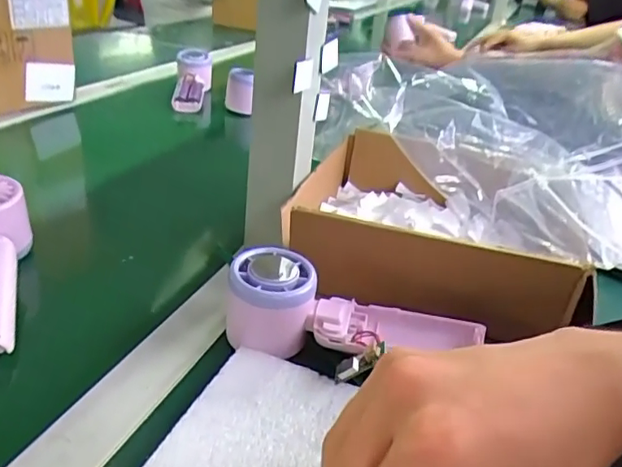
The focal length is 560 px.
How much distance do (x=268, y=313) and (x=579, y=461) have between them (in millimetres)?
189

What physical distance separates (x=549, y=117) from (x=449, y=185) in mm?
101

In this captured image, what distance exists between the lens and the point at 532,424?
19.1cm

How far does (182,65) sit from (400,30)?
0.45 meters

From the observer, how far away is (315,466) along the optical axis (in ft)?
0.94

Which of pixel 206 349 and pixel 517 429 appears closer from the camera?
pixel 517 429

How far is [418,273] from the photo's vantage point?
0.39 metres

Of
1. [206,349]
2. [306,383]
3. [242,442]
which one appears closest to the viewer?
[242,442]

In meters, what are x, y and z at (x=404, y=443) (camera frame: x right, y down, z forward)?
(0.030, 0.068, 0.183)

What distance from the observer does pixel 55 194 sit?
0.79 metres

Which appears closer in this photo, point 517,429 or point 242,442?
point 517,429

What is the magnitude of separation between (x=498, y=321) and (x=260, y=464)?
203 millimetres

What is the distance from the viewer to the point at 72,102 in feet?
2.56

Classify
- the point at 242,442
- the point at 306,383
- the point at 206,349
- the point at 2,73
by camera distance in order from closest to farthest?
the point at 242,442
the point at 306,383
the point at 206,349
the point at 2,73

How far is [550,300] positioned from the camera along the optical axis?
383 mm

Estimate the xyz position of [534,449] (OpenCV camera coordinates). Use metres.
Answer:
(0.073, 0.070, 0.187)

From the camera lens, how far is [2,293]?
1.191 ft

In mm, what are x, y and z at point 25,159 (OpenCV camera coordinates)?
(-385, -100, 740)

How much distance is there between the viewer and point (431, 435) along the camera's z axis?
0.584 ft

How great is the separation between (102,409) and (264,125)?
0.22 metres

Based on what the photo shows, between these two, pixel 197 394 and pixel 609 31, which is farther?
pixel 609 31

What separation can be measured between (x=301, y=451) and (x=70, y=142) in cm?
65.9

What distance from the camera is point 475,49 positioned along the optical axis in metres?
1.28
